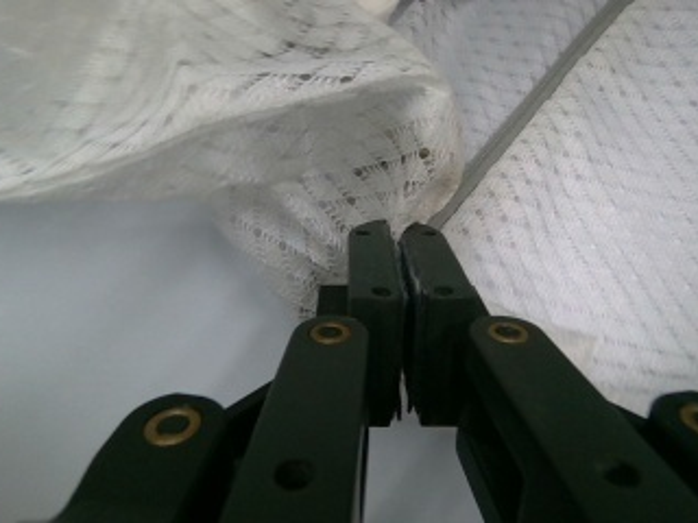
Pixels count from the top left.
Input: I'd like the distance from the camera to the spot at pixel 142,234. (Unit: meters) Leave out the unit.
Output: 0.131
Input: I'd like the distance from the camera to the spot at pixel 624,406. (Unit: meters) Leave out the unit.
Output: 0.118
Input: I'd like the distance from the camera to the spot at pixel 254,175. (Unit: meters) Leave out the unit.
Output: 0.107
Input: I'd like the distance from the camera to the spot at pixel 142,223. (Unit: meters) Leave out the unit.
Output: 0.132
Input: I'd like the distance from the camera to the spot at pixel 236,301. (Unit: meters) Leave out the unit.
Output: 0.125
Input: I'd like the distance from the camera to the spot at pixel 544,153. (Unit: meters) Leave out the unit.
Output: 0.142
